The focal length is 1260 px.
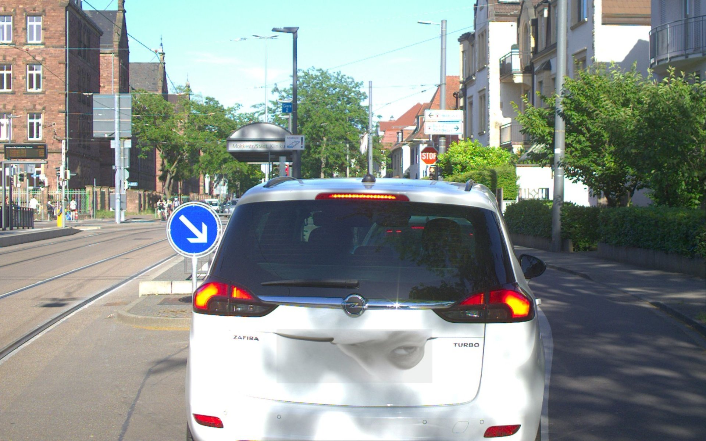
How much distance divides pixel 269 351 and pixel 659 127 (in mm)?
24615

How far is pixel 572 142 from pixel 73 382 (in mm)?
25687

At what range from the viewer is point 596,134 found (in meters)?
34.7

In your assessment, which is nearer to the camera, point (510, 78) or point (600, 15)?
point (600, 15)

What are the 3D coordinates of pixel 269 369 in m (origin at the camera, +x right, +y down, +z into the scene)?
(-0.38, 0.71, 5.90)

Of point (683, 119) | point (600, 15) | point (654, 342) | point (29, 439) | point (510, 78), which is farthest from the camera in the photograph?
point (510, 78)

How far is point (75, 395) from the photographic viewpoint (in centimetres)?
982

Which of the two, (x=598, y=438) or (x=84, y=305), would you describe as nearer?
(x=598, y=438)

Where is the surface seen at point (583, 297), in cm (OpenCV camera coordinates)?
(372, 130, 2012)

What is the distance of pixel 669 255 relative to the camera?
2637 cm

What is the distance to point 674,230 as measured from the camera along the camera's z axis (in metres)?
25.7

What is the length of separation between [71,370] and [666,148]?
68.1 feet

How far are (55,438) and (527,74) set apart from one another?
57.3m

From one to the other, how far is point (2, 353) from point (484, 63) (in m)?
63.5

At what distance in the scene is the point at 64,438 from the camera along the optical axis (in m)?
7.97

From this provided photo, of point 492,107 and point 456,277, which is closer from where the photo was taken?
point 456,277

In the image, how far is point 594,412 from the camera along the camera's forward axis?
370 inches

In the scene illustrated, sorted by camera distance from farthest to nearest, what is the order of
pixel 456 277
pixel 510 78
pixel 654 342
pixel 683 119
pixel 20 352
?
pixel 510 78 → pixel 683 119 → pixel 654 342 → pixel 20 352 → pixel 456 277

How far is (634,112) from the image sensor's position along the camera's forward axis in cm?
3046

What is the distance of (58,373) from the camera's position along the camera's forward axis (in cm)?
1095

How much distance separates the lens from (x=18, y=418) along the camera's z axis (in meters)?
8.75

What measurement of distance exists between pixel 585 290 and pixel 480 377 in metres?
16.5

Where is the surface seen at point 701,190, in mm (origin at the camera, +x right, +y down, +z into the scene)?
(8128, -599, 29197)
